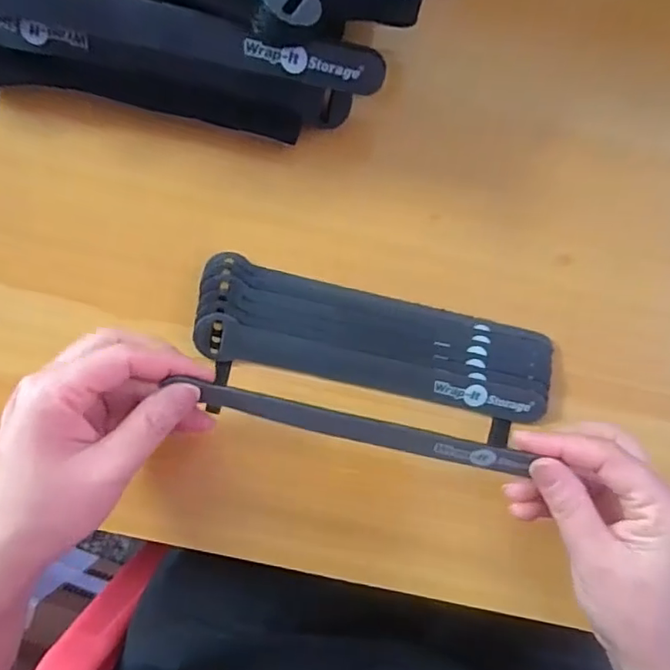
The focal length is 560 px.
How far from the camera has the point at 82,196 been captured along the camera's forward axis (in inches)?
13.53

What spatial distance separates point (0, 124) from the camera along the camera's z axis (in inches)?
13.18

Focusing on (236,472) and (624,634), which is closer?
(624,634)

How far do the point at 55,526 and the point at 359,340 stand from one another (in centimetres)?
17.6

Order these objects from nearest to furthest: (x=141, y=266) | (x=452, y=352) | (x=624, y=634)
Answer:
(x=624, y=634) < (x=452, y=352) < (x=141, y=266)

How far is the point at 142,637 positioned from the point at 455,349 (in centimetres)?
29.3

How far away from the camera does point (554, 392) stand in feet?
1.037

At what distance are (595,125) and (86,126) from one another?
307mm

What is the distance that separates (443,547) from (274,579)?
0.430 ft

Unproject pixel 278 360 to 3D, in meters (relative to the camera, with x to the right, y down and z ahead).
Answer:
(-0.032, 0.016, 0.325)

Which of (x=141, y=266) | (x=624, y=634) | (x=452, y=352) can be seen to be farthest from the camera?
(x=141, y=266)

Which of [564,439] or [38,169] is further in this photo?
[38,169]

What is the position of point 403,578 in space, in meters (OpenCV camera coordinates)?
(0.041, 0.143, 0.316)

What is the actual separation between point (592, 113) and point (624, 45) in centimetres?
5.1

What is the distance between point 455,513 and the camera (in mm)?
311

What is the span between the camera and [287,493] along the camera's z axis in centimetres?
32.8

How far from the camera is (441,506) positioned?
314 mm

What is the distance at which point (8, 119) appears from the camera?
33.6 centimetres

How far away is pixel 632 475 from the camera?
24.6cm

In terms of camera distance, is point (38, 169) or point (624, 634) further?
point (38, 169)

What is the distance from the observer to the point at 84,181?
0.345m

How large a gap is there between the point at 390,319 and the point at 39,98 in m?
0.241

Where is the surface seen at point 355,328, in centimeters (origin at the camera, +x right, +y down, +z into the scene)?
(1.3, -0.3, 32.4)
